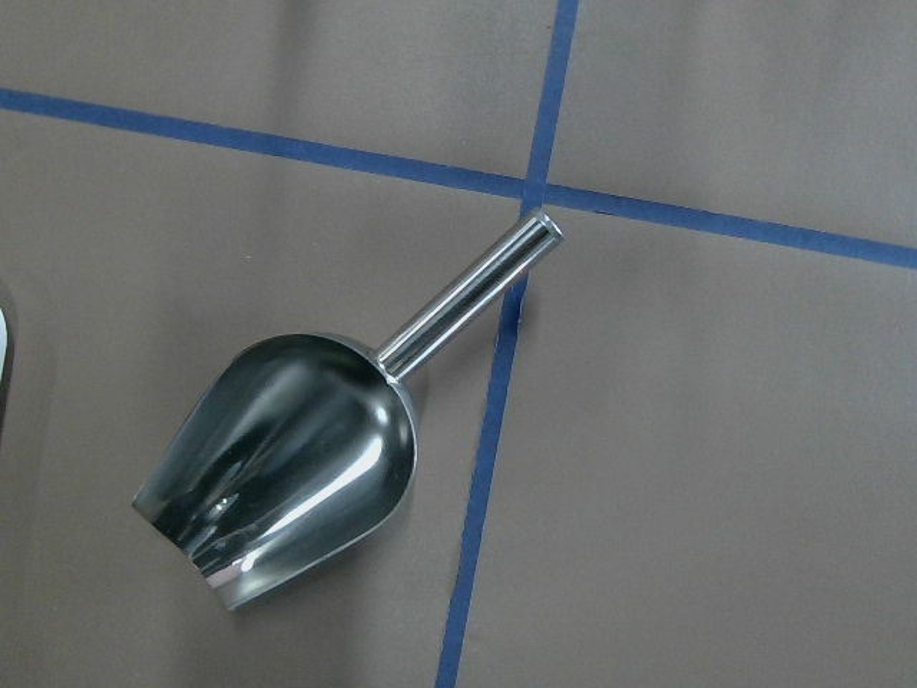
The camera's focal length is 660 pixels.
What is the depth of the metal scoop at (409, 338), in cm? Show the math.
Physical span ≈ 22.8 cm
Edges: (190, 558), (539, 210)
Span in pixels = √((539 - 190)² + (558 - 210)²) = 493 px
Depth = focal length · physical span / span in pixels = 660 · 22.8 / 493 = 30.5 cm
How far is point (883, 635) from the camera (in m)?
0.331
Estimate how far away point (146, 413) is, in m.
0.328
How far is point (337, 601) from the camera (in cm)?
33.1
